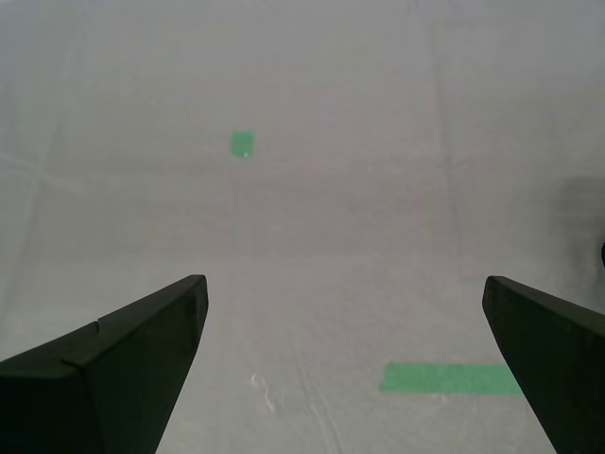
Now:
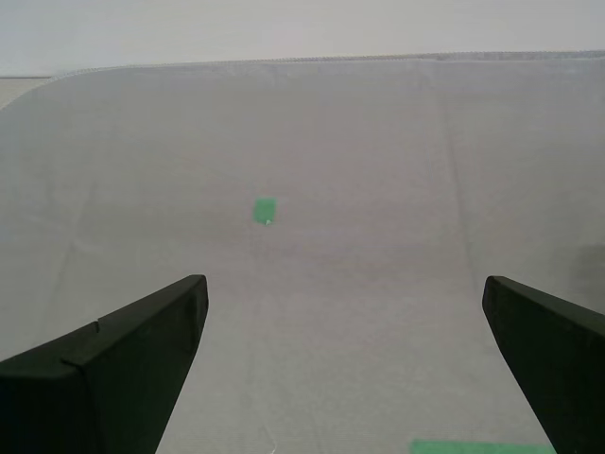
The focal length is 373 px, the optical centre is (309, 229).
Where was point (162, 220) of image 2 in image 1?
[134, 155]
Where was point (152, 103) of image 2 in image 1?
[117, 28]
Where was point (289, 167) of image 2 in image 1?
[267, 98]
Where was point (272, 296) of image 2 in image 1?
[251, 231]
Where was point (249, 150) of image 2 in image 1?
[224, 80]
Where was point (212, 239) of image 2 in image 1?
[187, 174]
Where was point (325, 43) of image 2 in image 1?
out of view
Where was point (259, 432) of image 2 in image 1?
[240, 361]
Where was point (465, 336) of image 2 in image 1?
[443, 267]
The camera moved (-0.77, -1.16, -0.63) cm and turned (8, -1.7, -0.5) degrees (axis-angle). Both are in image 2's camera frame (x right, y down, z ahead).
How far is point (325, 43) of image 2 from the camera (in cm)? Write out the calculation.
Same point in image 1: out of view, so can't triangulate
Depth by eye ≈ 41.8 cm
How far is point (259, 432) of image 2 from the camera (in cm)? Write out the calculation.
Same point in image 1: (240, 361)
Lens distortion: small
Without the rotation = (240, 361) rotated by (-8, 1.7, 0.5) degrees = (246, 422)
Shift in x = 246 - 259 = -13 px
Pixels from centre = 246 - 309 = -63 px
Depth = (focal length * move right - pixels from centre * move ahead) / shift = (373 * (-0.77) - (-63) * (-0.63)) / (-13) = (-287.21 - 39.69) / (-13) = -326.9 / (-13) = 25.1 cm
